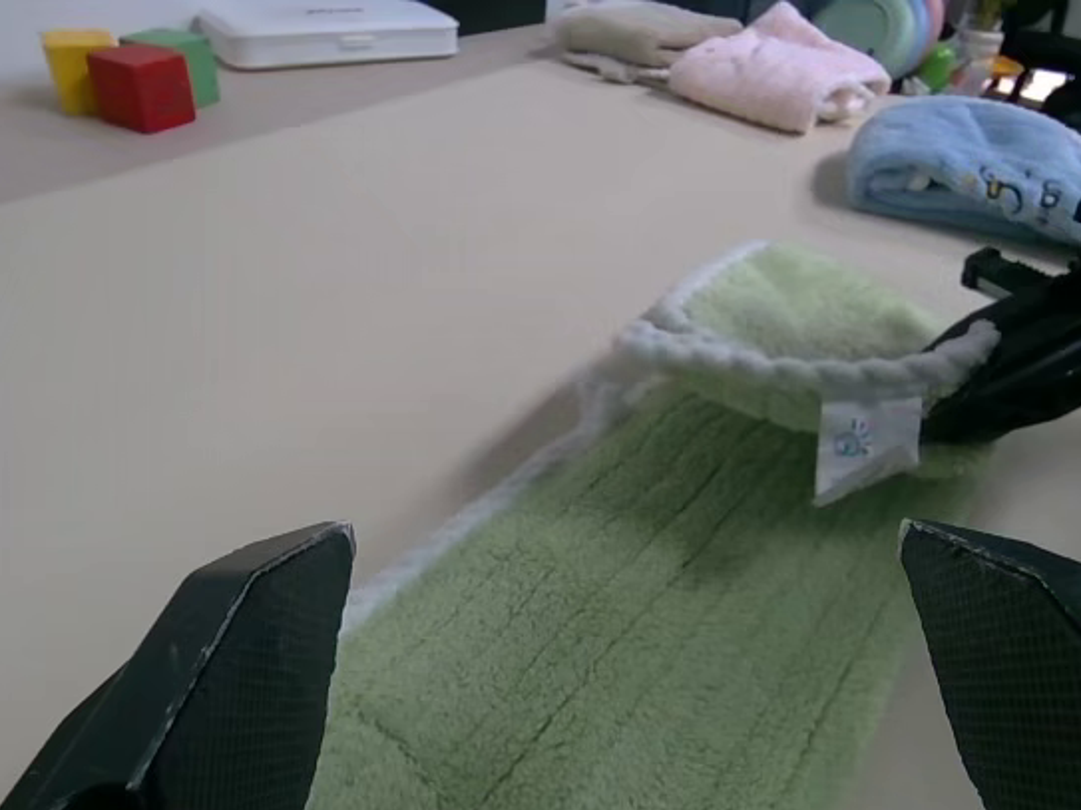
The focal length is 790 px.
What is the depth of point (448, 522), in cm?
22.0
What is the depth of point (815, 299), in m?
0.260
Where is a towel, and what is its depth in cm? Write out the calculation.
Location: (779, 74)
Opposite edges: (708, 41), (874, 96)
Apparent size = √((874 − 708)² + (96 − 41)²) = 175 px
True size ≈ 13.8 cm
Distance = focal length × true size ÷ apparent size = 790 × 13.8 ÷ 175 = 62.3 cm
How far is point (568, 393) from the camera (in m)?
0.280
